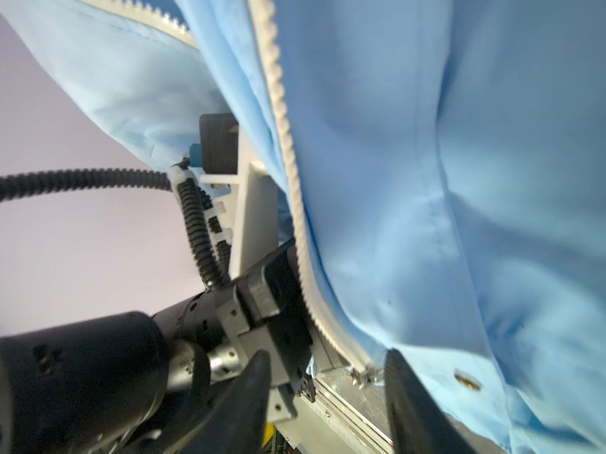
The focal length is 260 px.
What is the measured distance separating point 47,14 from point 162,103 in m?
0.05

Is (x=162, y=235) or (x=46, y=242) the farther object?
(x=162, y=235)

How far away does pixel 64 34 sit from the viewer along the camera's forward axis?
137 millimetres

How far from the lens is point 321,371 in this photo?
13.7cm

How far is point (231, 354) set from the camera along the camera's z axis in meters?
0.14

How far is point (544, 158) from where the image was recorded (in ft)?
0.23

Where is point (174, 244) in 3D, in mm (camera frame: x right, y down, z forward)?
(-299, 37, 632)

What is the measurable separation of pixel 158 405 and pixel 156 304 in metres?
0.58

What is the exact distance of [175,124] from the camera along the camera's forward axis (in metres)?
0.18

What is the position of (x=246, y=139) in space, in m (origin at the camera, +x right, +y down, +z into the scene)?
(-0.026, -0.040, 0.124)

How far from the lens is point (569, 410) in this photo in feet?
0.33

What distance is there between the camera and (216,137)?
0.13 meters

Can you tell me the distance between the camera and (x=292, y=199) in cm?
8.5

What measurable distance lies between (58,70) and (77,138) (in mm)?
410

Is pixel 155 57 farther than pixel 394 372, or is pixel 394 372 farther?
pixel 155 57

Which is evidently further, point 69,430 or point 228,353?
point 228,353

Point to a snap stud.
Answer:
(467,381)

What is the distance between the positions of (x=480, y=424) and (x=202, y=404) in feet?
0.54
